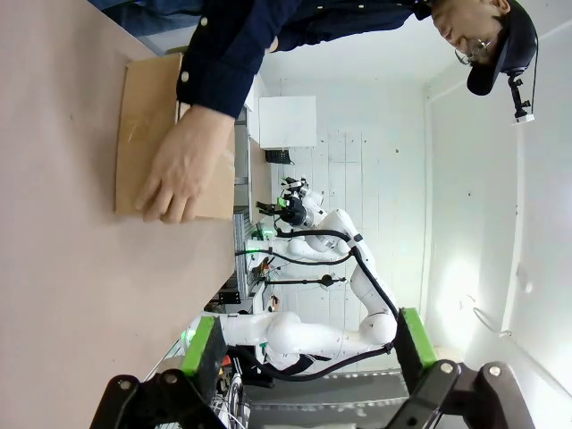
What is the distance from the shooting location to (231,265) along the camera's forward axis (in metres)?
1.143

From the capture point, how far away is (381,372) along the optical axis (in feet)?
12.004

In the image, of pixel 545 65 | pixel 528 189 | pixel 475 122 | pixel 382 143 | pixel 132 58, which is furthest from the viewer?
pixel 382 143

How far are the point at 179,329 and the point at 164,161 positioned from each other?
427mm

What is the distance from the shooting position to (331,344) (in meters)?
0.991

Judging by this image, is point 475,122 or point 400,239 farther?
point 400,239

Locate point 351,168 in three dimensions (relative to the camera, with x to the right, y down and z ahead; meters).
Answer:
(0.686, -0.531, 3.323)

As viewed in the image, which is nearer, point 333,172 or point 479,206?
point 479,206

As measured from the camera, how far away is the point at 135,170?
0.438 meters

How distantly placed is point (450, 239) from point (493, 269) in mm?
752

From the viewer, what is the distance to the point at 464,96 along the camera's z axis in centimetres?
239.8

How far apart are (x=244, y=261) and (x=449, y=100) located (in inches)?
92.77

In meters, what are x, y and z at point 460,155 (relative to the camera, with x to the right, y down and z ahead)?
(1.579, -0.580, 2.610)

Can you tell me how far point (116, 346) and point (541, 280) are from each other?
233.0 cm

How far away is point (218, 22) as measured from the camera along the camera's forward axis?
1.149 ft

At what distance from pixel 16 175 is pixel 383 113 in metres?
3.372

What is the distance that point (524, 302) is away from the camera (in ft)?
6.022

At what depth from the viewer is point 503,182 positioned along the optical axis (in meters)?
2.050

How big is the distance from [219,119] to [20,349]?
1.156 ft

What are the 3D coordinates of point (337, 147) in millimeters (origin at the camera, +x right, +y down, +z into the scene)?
(534, -751, 3296)

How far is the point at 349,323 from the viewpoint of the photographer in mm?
3534

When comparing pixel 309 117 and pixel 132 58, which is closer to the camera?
pixel 132 58

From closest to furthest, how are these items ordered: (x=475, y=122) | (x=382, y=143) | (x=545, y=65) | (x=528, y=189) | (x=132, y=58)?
(x=132, y=58) → (x=545, y=65) → (x=528, y=189) → (x=475, y=122) → (x=382, y=143)
